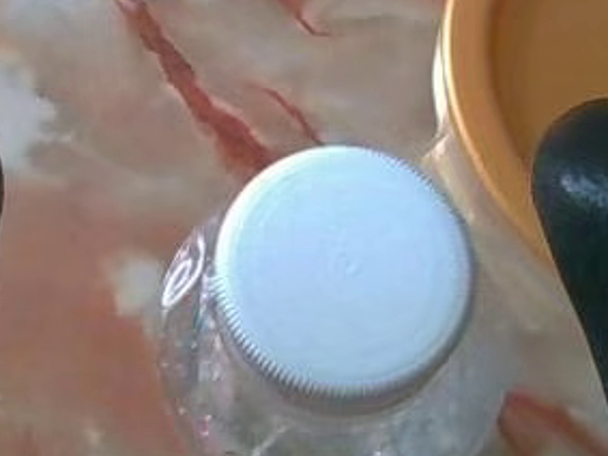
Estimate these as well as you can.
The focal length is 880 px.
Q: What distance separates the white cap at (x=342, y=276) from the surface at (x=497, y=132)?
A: About 96 mm
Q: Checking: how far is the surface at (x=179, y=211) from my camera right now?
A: About 235 mm
